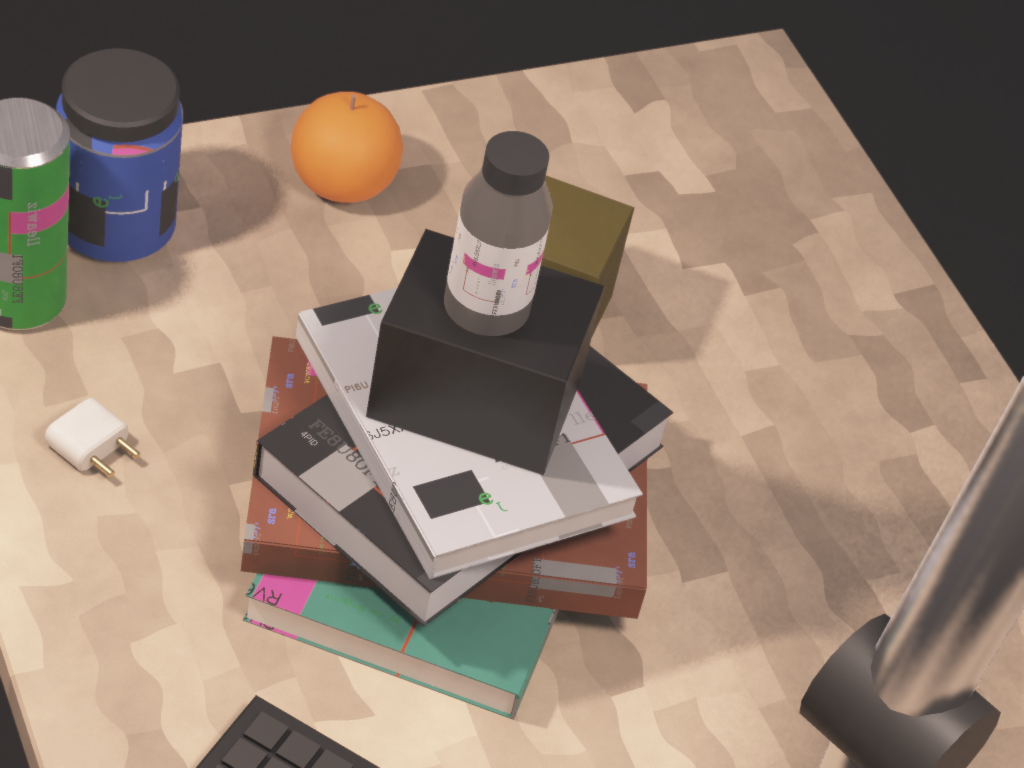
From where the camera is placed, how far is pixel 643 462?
135.1cm

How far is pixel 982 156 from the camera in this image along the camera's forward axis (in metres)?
2.796

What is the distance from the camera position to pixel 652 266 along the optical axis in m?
1.520

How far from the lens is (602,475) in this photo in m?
1.277

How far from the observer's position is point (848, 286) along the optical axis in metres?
1.534

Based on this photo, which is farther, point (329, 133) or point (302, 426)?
point (329, 133)

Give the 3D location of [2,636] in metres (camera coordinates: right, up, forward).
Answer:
(-0.258, -0.128, 1.275)

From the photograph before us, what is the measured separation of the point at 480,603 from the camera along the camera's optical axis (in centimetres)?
130.6

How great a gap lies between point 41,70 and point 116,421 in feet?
4.539

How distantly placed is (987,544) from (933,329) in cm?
51.4

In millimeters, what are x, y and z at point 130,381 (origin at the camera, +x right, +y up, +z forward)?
(-212, 1, 1400)

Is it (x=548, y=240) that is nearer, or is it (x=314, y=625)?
(x=314, y=625)

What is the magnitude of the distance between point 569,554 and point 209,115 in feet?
4.751

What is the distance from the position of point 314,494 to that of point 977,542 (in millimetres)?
384

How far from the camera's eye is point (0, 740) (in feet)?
6.942

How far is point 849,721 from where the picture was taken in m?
1.094

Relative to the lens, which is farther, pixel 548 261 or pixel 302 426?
pixel 548 261
